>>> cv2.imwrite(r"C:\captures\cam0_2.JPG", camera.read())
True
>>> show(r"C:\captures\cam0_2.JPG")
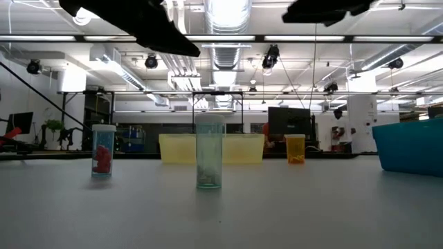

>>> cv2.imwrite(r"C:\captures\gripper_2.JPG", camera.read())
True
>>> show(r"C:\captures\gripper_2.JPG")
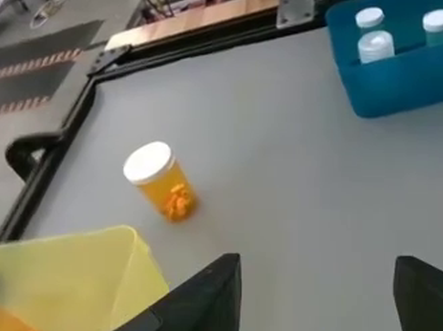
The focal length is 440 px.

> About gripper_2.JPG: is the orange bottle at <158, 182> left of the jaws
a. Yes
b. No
a
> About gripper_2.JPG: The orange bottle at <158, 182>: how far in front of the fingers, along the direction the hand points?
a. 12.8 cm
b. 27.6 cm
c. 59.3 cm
b
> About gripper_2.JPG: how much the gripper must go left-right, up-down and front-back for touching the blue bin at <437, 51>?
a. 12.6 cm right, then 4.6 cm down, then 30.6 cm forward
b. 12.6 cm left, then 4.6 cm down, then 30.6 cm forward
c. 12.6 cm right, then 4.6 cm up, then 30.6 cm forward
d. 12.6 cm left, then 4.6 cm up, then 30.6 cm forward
c
